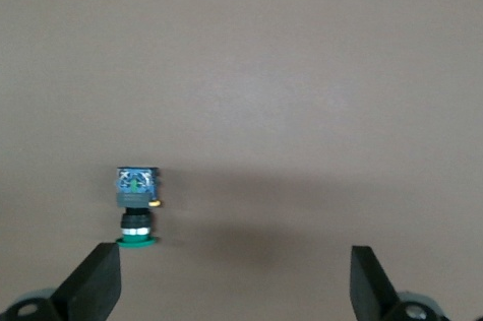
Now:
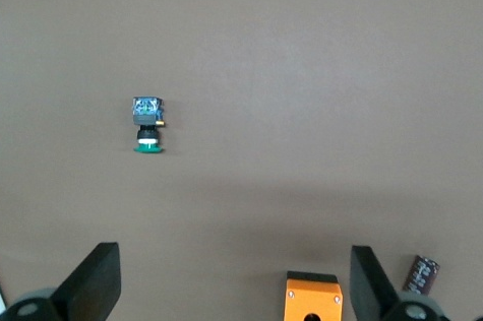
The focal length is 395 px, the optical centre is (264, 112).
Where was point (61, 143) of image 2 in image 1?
[8, 226]
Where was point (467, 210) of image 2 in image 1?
out of view
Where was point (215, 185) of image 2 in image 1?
[229, 289]
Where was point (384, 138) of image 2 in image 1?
[459, 227]
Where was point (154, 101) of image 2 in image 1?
[146, 172]
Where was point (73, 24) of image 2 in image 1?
[33, 58]
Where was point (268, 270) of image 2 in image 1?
out of view
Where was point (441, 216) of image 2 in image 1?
out of view
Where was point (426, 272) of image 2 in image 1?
out of view
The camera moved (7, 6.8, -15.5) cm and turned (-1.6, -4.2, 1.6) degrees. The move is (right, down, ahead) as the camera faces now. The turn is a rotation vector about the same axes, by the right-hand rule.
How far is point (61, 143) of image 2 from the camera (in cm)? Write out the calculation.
Same point in image 1: (8, 226)
Lens distortion: small
Without the rotation = (8, 226) rotated by (1.6, 4.2, -1.6) degrees = (52, 216)
Parallax in y = 216 - 143 = 73 px
Pixels from centre = 216 - 112 = 104 px
Depth = (focal length * move down - pixels from centre * move ahead) / parallax = (395 * 6.8 - 104 * (-15.5)) / 73 = (2686 - (-1612)) / 73 = 4298 / 73 = 58.9 cm
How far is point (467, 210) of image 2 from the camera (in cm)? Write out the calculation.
Same point in image 1: out of view, so can't triangulate
Estimated depth: about 54.7 cm
